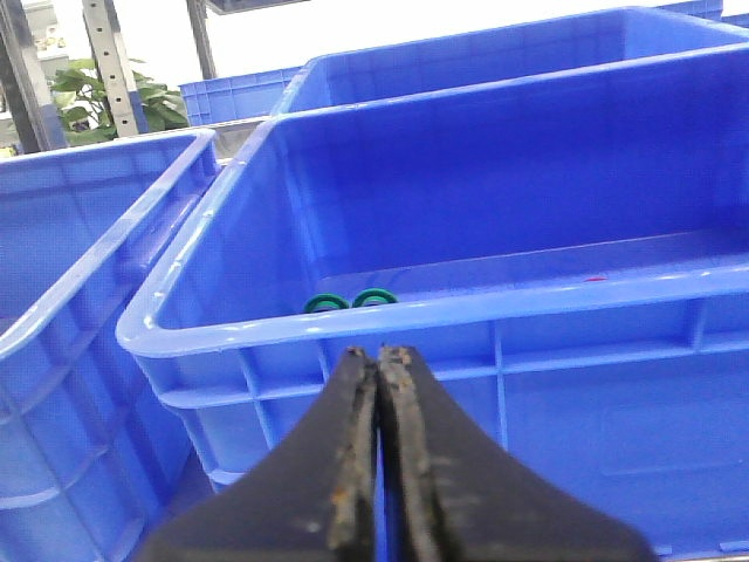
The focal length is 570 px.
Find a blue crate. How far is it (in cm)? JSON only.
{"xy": [610, 35], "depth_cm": 76.0}
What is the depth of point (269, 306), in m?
0.392
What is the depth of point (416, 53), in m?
0.779
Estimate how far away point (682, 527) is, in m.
0.262
